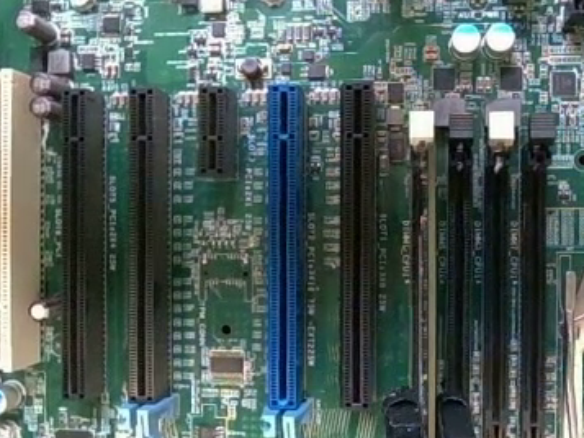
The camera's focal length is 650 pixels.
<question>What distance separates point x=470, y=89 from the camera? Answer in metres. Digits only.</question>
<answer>0.179</answer>
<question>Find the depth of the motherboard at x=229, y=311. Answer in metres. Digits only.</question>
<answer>0.193</answer>
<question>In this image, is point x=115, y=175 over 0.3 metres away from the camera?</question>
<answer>no</answer>
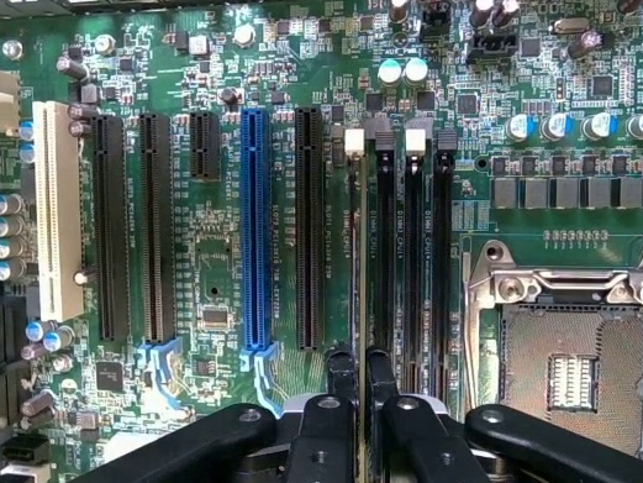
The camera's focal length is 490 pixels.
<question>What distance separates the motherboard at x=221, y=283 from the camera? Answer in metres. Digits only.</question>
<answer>0.195</answer>
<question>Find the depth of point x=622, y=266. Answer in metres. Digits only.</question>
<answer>0.172</answer>
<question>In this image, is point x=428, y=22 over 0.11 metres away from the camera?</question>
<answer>yes</answer>
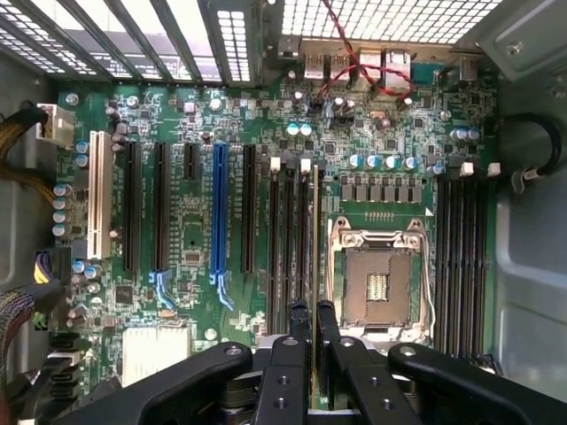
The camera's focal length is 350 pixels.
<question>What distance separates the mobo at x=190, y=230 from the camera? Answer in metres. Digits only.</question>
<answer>0.250</answer>
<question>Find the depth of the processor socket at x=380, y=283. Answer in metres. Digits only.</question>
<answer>0.256</answer>
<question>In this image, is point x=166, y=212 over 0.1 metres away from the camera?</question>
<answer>yes</answer>
